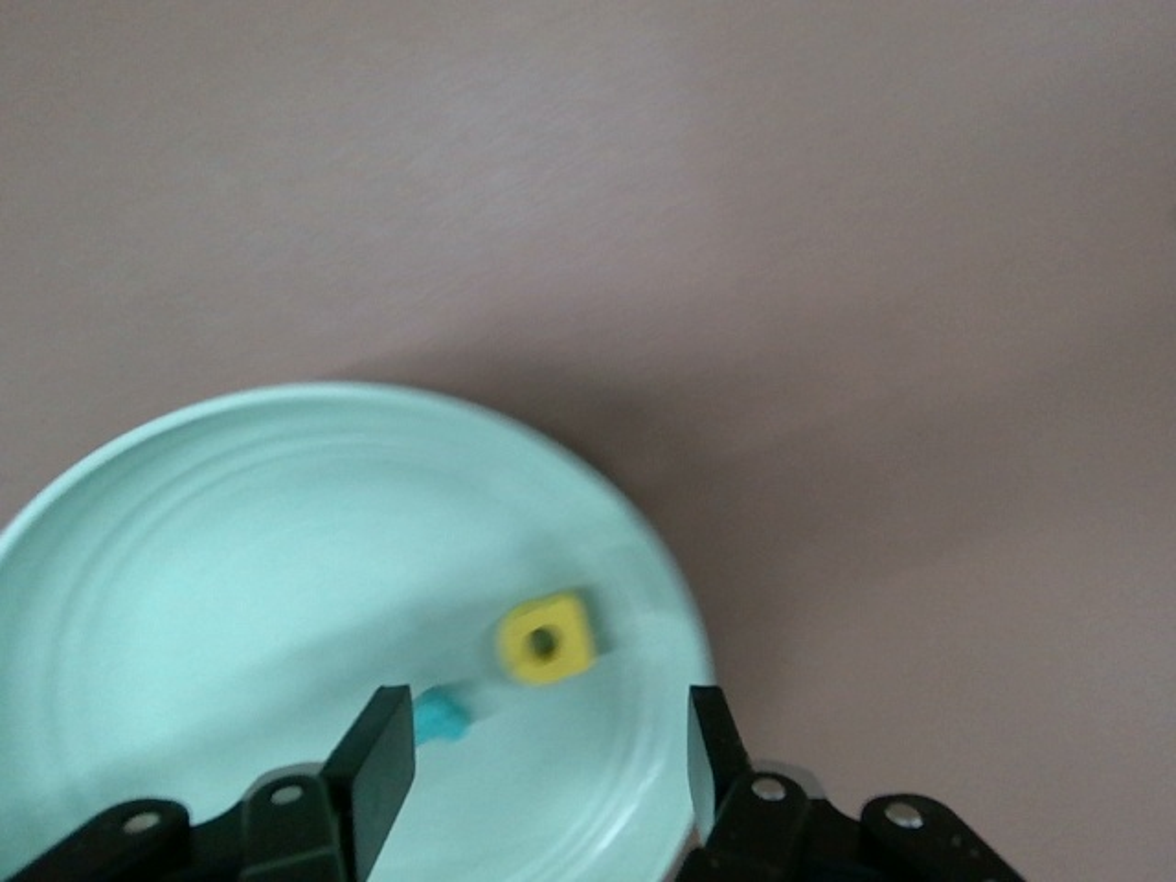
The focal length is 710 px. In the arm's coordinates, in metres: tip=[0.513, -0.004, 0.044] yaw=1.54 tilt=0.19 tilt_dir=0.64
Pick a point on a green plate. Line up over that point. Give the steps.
Green plate: pixel (267, 555)
Going straight down, the gripper lands at: (540, 631)
Offset right in the picture ~ -0.075 m
Offset up in the picture ~ 0.026 m
Picture right, in the arm's axes = (cos(yaw), sin(yaw)) = (cos(1.54), sin(1.54)) = (0.031, 1.000)
Picture up, in the arm's axes = (-sin(yaw), cos(yaw)) = (-1.000, 0.031)
Move = offset right * picture right + offset up * picture up = -0.075 * (0.031, 1.000) + 0.026 * (-1.000, 0.031) = (-0.028, -0.074) m
Target = tip + move = (0.513, -0.004) + (-0.028, -0.074) = (0.485, -0.078) m
Distance to move = sqrt((-0.028)**2 + (-0.074)**2) = 0.079 m
Already lined up (within 0.02 m)? 0.079 >= 0.02, so no
